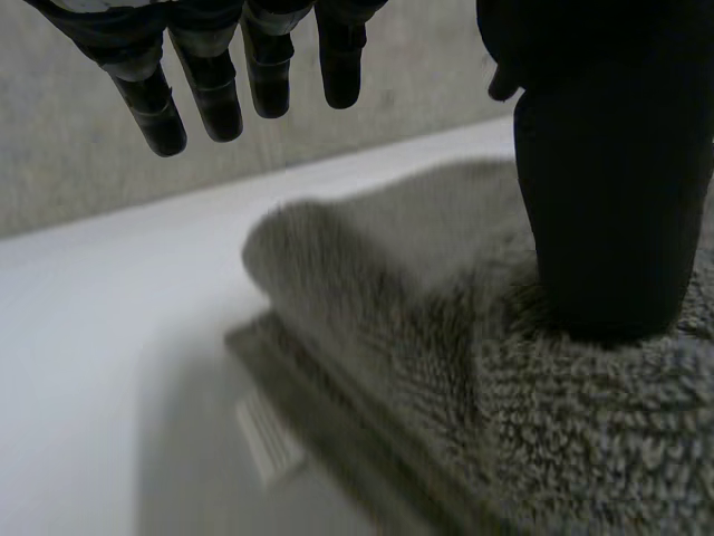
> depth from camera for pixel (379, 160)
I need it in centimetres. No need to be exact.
I'd estimate 65 centimetres.
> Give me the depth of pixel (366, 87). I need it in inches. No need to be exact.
Depth: 27 inches.
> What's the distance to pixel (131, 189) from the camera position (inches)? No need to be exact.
Its depth is about 23 inches.
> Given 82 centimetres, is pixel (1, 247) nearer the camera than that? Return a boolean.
true
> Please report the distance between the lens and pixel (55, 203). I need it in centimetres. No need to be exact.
About 55 centimetres.
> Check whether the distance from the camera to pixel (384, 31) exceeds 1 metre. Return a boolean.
false
